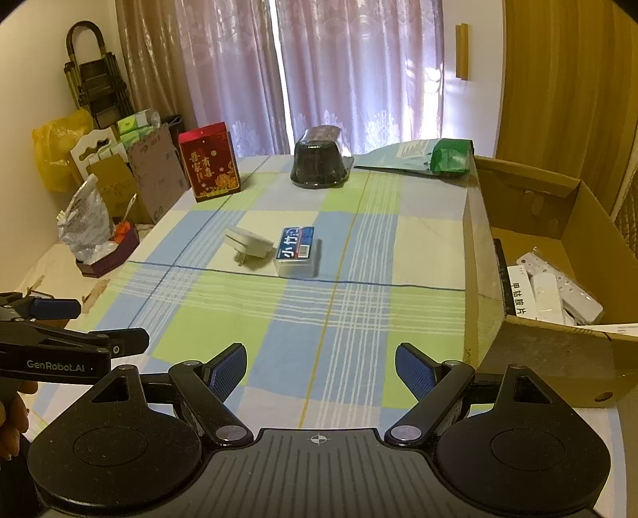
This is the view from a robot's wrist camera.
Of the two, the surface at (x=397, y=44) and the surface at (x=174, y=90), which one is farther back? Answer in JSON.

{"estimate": "surface at (x=174, y=90)"}

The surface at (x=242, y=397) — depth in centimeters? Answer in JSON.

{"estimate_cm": 29.6}

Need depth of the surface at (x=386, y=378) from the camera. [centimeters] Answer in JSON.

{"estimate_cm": 29.7}

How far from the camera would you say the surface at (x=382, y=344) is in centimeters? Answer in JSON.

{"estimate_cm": 33.0}

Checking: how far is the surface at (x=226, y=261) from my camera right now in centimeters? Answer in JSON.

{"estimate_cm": 46.7}

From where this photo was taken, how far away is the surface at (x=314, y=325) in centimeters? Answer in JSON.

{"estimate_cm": 36.0}

